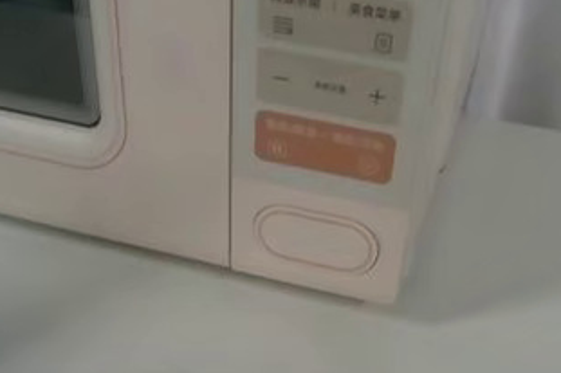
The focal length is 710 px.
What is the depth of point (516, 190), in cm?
46.2
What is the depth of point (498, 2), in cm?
58.7
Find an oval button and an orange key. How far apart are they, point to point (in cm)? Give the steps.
Oval button: at (316, 240), depth ≈ 32.1 cm
Orange key: at (327, 146), depth ≈ 29.4 cm
Difference across the image ≈ 4.0 cm
Depth difference = 32.1 - 29.4 = 2.7 cm
Straight-line distance = √(difference across the image² + depth difference²) = √(4.0² + 2.7²) = 4.8 cm
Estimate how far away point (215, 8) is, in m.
0.274
